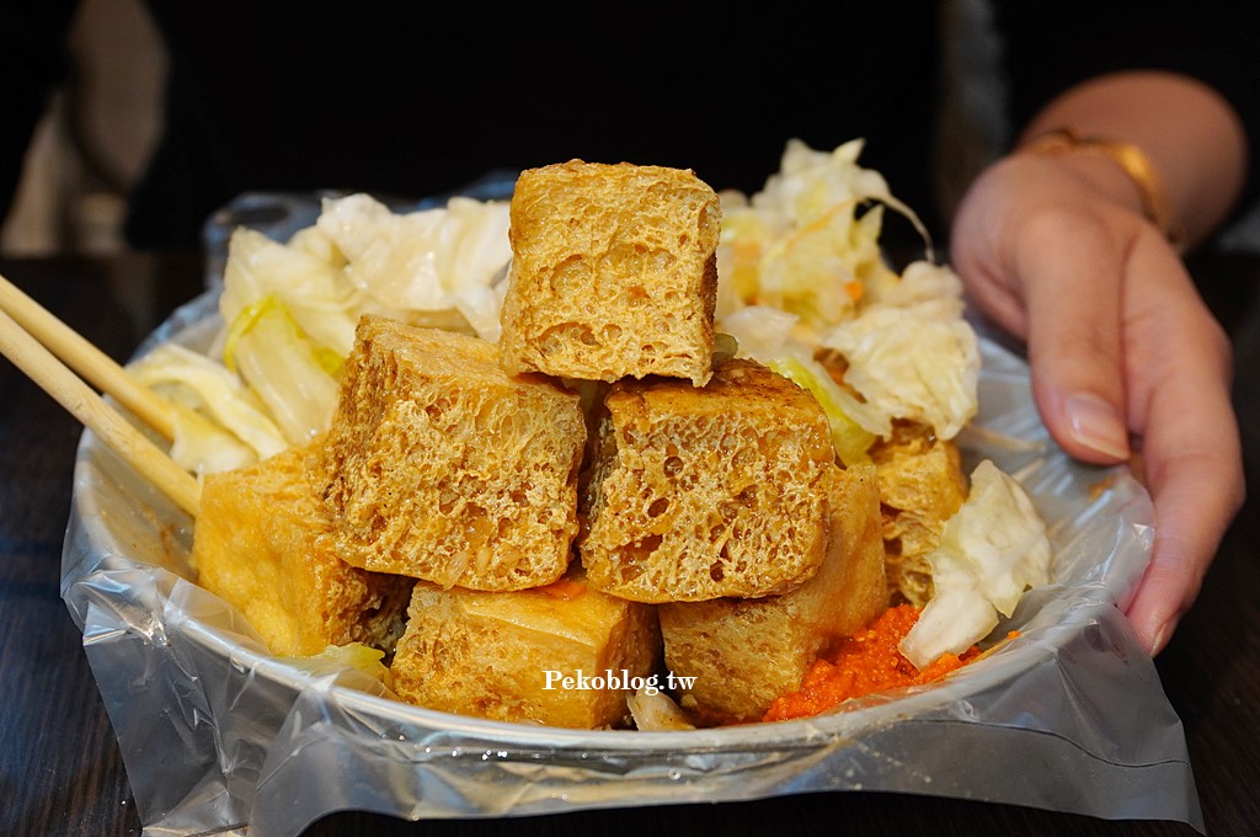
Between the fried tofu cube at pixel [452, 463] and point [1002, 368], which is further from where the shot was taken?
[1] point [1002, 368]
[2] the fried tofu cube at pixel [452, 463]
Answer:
1
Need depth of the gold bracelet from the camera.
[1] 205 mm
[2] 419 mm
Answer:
2
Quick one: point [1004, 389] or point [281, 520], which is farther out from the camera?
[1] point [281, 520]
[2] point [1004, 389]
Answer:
2
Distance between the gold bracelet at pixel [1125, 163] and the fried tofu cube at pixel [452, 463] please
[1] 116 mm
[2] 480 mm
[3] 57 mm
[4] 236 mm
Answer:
4
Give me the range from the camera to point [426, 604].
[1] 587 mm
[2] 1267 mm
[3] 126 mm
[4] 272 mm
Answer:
4
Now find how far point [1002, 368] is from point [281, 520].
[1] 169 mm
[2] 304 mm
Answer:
1
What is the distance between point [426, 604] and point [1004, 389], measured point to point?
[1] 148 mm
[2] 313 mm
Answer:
1
